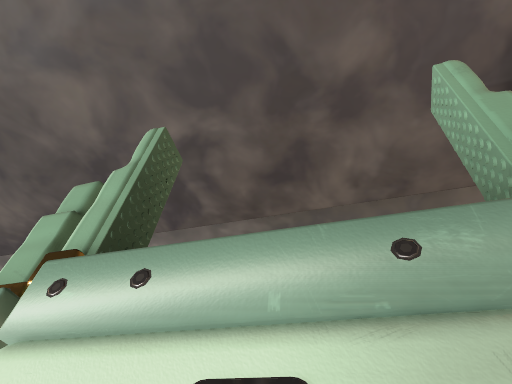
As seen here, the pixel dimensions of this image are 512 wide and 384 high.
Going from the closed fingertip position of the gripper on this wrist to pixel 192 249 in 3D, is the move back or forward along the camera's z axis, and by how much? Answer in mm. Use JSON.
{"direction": "back", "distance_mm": 77}

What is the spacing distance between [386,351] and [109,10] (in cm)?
20.8

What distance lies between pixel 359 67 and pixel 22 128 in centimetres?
22.9

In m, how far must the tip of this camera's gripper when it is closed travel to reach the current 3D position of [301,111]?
0.072

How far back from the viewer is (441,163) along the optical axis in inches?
9.23

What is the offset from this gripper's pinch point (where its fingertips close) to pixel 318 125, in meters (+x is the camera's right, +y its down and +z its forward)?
(0.025, -0.011, 0.074)

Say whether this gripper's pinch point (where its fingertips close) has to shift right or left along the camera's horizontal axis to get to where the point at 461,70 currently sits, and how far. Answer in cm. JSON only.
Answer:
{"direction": "right", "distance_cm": 5.5}

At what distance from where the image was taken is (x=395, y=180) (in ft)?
0.811

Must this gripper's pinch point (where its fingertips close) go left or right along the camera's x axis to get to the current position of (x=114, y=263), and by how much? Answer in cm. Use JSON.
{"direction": "left", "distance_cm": 4.6}

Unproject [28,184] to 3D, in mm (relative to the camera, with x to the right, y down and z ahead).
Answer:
(-184, -6, 279)

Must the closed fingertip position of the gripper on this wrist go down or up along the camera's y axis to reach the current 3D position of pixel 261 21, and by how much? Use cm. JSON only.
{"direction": "up", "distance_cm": 5.9}

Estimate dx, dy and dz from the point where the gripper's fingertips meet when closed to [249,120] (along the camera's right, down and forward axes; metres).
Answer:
(-0.019, -0.015, 0.076)

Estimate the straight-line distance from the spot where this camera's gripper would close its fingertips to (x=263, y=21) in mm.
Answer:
70

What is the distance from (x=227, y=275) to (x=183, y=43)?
0.168 meters

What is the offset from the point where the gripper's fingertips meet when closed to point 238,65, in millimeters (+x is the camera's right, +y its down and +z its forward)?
(-25, -42, 52)

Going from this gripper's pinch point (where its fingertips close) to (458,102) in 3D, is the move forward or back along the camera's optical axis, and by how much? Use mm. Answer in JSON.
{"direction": "back", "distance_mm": 40}

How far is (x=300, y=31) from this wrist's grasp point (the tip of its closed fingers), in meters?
0.067

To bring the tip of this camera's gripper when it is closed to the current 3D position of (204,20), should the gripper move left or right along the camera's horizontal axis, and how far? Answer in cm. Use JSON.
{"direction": "left", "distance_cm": 4.3}

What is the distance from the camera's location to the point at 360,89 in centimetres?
20.5

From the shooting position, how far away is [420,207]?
10.96 inches
